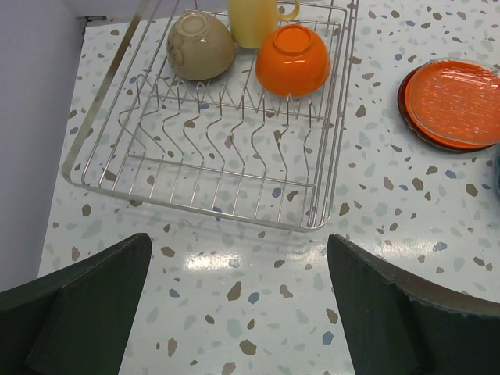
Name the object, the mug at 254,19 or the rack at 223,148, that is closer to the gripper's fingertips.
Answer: The rack.
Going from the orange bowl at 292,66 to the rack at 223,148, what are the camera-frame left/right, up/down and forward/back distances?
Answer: 4.0in left, then 4.3in down, then 1.7in forward.
